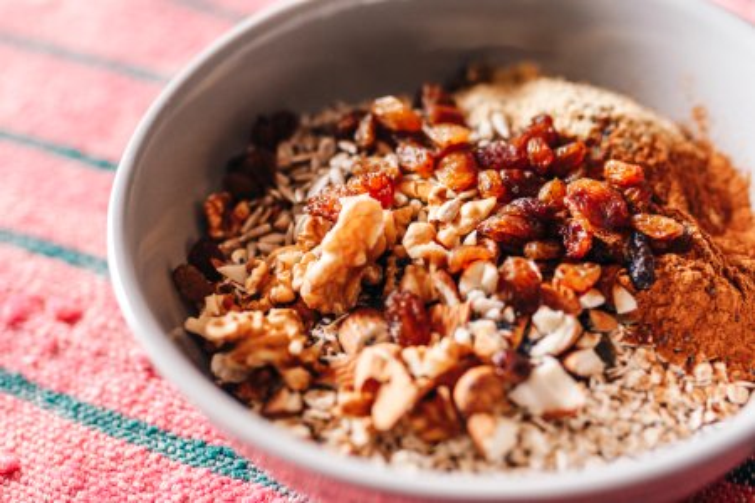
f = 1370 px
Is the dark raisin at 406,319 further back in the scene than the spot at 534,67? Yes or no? No.
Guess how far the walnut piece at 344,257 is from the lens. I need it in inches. 11.6 inches.
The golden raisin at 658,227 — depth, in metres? 0.298 metres.
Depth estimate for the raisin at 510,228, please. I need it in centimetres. 29.6 centimetres.
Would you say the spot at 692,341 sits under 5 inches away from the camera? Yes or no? No.
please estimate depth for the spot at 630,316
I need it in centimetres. 29.3 centimetres.
